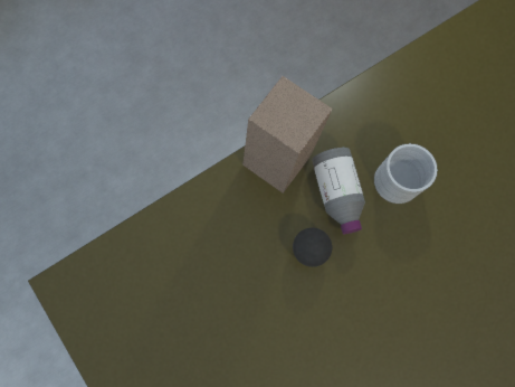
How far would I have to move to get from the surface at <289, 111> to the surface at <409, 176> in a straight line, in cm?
28.8

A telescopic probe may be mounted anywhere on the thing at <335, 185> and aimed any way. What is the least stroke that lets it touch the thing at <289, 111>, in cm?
0.7

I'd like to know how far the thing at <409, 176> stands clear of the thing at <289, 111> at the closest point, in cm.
10.8

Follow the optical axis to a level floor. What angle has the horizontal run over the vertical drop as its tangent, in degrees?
16

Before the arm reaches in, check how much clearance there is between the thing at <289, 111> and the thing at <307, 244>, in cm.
7.1

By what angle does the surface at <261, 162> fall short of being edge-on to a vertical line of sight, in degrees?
0

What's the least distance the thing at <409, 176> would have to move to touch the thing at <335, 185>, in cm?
3.4

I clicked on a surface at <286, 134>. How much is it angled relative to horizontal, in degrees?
1

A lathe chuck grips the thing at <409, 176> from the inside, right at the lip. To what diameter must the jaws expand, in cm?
6.7

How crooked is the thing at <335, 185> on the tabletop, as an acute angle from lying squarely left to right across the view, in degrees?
77

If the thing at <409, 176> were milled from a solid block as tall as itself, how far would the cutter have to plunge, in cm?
6.9

